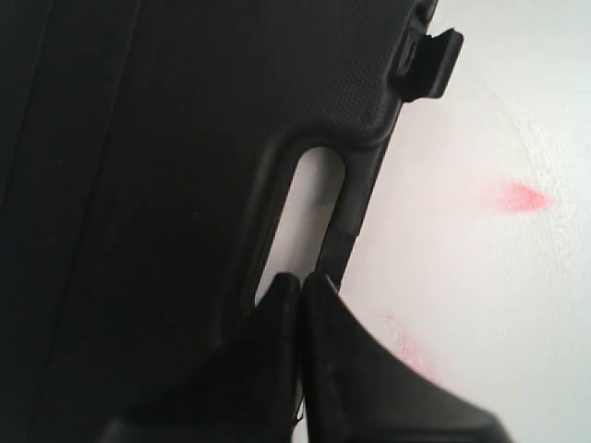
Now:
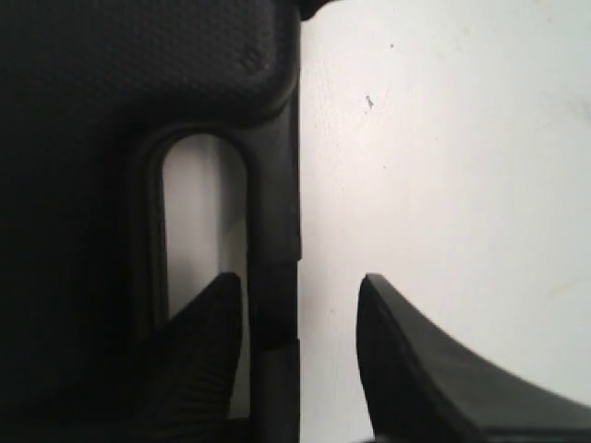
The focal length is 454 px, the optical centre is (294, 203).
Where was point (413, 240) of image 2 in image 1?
out of view
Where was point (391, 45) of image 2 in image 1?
out of view
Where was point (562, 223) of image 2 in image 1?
out of view
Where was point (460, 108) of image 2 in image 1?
out of view
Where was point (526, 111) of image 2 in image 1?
out of view
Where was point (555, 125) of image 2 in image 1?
out of view
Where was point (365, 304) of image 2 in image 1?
on the gripper
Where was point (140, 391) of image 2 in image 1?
on the gripper
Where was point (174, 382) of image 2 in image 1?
on the gripper
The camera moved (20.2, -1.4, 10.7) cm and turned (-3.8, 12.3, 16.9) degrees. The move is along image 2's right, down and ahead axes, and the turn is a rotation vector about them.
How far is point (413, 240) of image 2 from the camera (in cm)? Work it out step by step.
Same point in image 1: out of view, so can't triangulate
Estimated depth ~ 16.2 cm
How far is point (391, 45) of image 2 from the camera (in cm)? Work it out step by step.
Same point in image 1: out of view, so can't triangulate
Estimated depth ~ 15.2 cm
